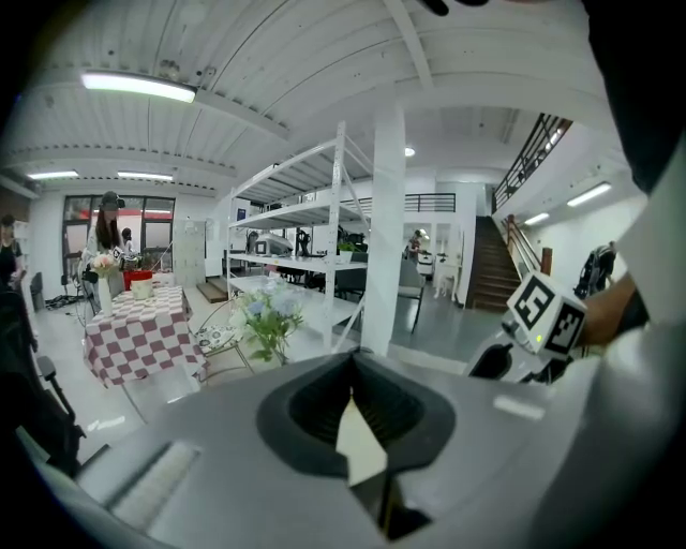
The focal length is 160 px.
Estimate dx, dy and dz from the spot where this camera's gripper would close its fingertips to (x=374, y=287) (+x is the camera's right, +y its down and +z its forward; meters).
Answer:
(0.232, 0.068, 1.197)

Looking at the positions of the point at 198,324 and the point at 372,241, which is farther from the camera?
the point at 198,324

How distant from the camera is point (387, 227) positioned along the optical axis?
1.23m

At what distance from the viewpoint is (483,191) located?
5287 mm

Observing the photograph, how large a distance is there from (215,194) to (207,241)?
1405 millimetres

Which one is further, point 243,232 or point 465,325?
point 243,232

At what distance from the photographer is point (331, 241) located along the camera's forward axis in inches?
37.36

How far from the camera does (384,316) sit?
1.33 metres

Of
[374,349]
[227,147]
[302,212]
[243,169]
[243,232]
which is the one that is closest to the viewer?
[302,212]

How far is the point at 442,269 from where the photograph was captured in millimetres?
3214

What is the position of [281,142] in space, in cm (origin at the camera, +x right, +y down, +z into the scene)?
(-92.7, -190.2, 187.0)

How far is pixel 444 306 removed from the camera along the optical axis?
2610 millimetres

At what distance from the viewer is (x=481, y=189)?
5.32 m

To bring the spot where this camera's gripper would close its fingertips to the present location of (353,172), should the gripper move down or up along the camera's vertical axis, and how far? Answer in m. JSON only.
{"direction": "up", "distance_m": 0.972}

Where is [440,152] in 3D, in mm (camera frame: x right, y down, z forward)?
(3566, -4548, 4739)

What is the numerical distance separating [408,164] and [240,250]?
7.55m

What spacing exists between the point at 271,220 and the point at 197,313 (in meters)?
2.29

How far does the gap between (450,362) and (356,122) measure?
258.4 cm

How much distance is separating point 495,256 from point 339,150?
453.5 cm

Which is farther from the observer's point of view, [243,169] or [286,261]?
[243,169]

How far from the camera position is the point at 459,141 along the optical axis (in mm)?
3835

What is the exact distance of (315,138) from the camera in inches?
68.09

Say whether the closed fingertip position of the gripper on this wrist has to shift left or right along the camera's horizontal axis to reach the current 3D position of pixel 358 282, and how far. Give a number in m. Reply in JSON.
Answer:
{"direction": "right", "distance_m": 0.136}

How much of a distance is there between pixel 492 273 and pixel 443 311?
196.2 centimetres

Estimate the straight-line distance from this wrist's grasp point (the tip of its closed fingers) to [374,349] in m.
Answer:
1.41

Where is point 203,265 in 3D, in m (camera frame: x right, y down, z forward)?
(-4.034, -0.219, 3.712)

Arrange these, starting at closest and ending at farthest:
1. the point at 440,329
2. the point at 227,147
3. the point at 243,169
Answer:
the point at 440,329 → the point at 227,147 → the point at 243,169
